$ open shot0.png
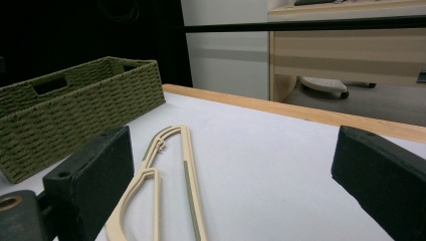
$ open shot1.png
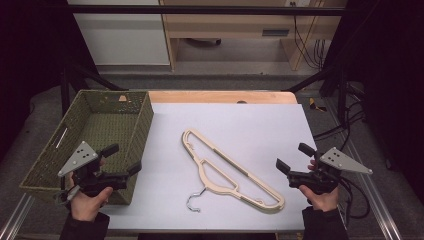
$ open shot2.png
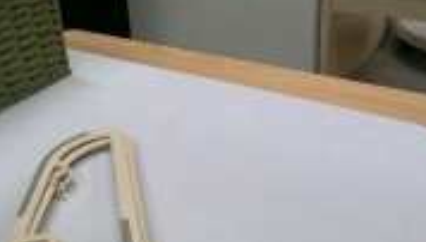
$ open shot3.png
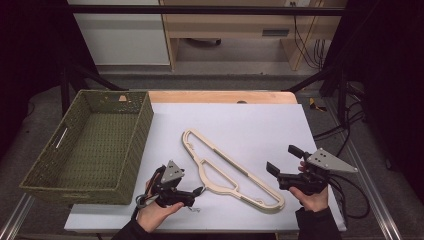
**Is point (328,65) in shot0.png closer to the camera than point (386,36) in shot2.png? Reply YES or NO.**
YES

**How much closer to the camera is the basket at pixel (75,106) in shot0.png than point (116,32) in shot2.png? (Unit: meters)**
1.36 metres

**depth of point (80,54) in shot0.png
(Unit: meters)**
Approx. 1.12 metres

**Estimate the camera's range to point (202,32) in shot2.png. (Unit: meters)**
Approx. 1.80 metres

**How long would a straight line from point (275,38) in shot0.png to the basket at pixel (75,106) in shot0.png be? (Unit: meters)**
Approx. 1.34 metres

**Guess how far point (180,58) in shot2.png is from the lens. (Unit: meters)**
Approx. 0.67 metres

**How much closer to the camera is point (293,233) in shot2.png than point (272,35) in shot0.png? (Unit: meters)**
1.11 metres

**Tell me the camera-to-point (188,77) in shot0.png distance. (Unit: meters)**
Approx. 1.79 metres

